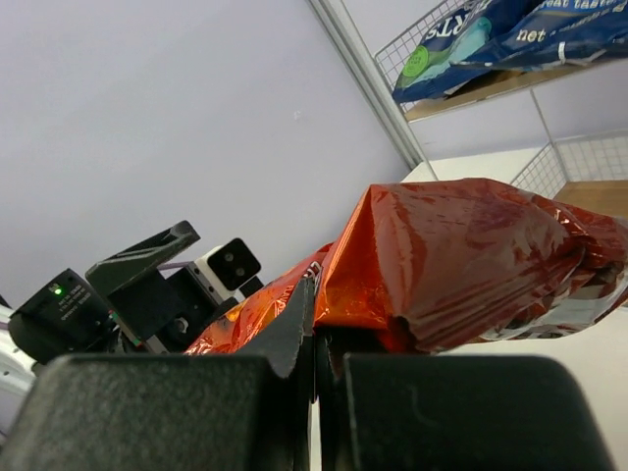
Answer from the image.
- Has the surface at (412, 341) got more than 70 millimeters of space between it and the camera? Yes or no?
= Yes.
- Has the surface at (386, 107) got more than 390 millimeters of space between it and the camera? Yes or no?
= Yes.
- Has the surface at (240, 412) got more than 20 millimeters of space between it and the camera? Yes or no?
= Yes.
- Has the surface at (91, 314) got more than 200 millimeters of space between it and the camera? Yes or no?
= Yes.
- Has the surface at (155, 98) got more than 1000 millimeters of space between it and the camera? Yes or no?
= No.
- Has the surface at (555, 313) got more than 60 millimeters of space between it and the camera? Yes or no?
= Yes.
